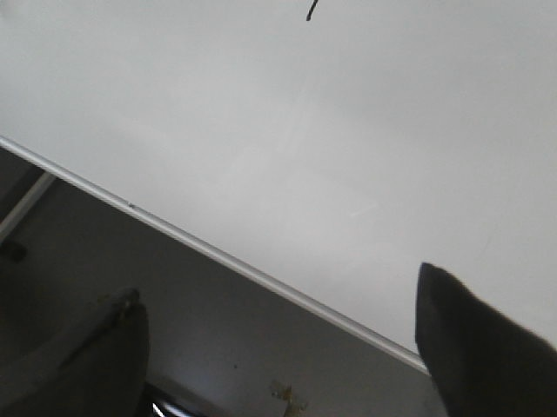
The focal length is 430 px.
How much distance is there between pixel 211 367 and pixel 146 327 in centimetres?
104.2

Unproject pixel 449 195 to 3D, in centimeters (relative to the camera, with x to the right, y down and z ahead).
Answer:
(13.7, -0.2, 34.0)

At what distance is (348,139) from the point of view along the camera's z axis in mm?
355

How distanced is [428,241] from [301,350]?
79.9 cm

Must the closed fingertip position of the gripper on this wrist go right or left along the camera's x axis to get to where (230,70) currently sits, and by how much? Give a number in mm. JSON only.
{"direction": "left", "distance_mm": 43}

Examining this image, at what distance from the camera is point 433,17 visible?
0.954ft

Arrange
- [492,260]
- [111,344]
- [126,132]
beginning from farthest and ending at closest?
[126,132], [492,260], [111,344]

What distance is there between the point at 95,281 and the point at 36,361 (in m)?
1.202

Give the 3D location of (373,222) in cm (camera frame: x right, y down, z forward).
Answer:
(8.7, 2.2, 38.0)

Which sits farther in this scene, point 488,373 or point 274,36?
point 274,36

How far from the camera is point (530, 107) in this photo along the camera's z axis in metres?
0.290

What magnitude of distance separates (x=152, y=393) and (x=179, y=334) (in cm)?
15.4

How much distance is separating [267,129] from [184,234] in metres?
0.180

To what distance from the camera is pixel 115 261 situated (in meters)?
1.196

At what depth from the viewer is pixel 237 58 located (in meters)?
0.366

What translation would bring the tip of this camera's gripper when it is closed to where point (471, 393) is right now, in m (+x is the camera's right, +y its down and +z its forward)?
(0.037, 0.008, -0.028)

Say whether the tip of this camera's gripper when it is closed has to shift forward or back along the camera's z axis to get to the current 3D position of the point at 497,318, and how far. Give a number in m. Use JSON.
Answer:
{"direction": "back", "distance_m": 0.027}

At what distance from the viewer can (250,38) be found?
1.157ft

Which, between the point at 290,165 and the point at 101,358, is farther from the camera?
the point at 290,165

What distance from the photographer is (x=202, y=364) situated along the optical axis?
1.075m

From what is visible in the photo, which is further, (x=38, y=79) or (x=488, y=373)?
(x=38, y=79)

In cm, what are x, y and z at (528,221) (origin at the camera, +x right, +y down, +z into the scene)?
(18.8, 1.7, 32.2)

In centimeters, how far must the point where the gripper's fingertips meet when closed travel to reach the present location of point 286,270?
33.8

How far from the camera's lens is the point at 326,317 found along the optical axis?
45.3 centimetres

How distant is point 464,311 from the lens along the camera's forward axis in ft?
0.302

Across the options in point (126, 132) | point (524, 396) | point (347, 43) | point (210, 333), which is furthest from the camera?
point (210, 333)

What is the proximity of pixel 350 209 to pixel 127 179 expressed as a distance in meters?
0.264
